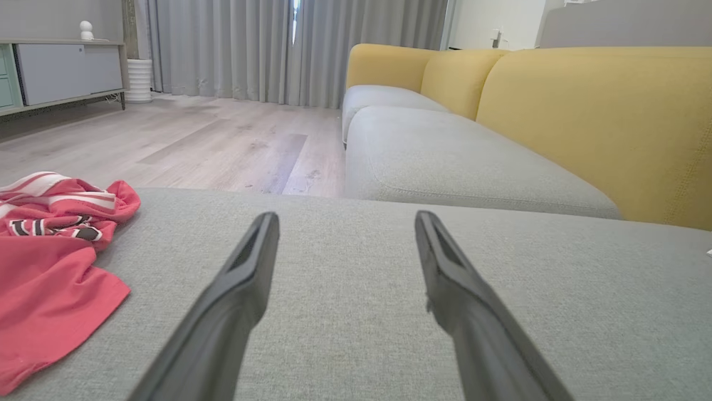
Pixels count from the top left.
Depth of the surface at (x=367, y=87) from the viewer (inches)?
It's about 98.7 in away.

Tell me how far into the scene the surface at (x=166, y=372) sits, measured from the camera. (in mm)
It's roughly 57 mm from the lens.

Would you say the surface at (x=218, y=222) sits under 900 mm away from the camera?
Yes

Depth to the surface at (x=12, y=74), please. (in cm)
It's 161.9 cm away.

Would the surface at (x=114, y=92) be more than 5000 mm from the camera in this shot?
No

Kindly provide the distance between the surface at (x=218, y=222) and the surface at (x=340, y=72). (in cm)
350.8 cm

